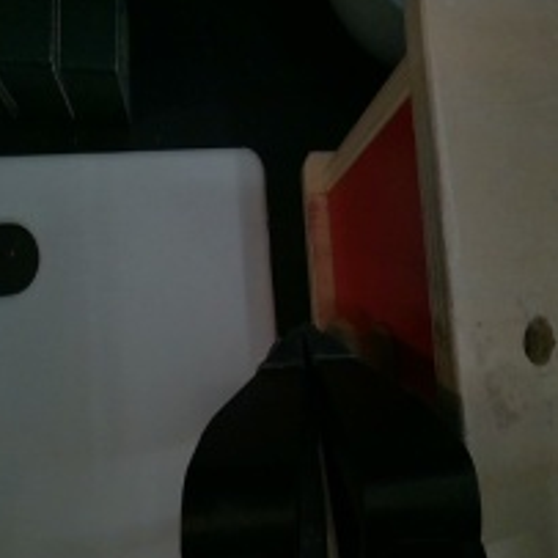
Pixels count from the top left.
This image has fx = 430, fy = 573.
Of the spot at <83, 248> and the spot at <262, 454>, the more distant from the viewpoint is the spot at <83, 248>.
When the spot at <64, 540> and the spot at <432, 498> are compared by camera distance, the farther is the spot at <64, 540>.
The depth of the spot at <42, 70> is 163 millimetres.
